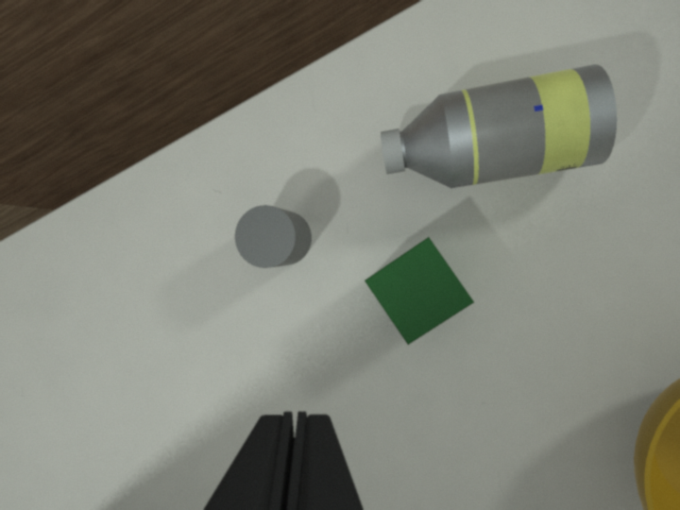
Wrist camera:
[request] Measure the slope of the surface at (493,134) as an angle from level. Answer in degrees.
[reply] 13 degrees
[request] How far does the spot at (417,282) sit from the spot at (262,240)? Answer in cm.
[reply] 11.2 cm
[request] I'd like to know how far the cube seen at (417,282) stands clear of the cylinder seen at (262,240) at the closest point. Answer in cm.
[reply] 5.4 cm
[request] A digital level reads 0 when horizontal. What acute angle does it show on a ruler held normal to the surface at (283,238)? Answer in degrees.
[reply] 90 degrees
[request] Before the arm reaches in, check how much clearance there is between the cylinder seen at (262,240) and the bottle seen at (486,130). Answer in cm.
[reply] 7.3 cm
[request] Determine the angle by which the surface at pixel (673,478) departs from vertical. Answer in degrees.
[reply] 89 degrees
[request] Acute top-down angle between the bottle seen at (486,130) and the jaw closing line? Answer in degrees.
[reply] 7 degrees
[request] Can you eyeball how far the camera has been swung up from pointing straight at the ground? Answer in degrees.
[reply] 10 degrees
